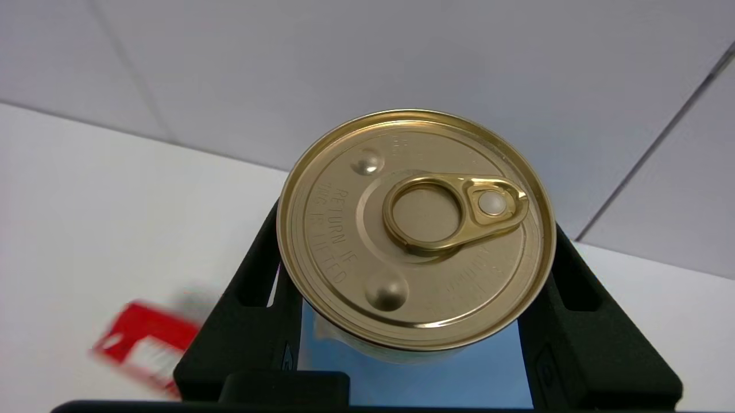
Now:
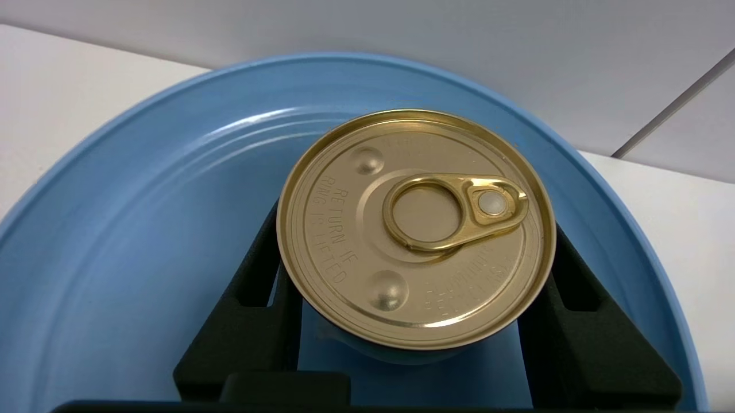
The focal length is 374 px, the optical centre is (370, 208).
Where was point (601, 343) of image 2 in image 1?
on the gripper
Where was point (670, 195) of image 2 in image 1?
[611, 264]
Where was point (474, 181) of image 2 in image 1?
moved
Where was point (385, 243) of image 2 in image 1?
moved
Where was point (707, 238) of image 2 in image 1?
[629, 287]
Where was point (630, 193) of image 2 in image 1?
[588, 262]
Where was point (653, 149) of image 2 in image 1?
[599, 240]
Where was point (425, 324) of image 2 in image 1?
moved
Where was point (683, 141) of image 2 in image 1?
[612, 237]
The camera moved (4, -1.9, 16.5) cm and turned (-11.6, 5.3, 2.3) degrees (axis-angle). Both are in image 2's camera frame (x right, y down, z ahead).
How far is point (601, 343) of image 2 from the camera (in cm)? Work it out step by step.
In image 1: it moves with the camera, so can't triangulate
Depth by eye ~ 7.3 cm
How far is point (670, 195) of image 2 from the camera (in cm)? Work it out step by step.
In image 1: (611, 264)
Lens distortion: small
Corrected for the turn = (611, 264) rotated by (11.6, -5.3, -2.3) degrees = (564, 178)
Shift in x = 564 - 670 = -106 px
Pixels from centre = 564 - 370 = 194 px
Depth = (focal length * move right - pixels from centre * move ahead) / shift = (374 * 4 - 194 * 16.5) / (-106) = (1496 - 3201) / (-106) = -1705 / (-106) = 16.1 cm
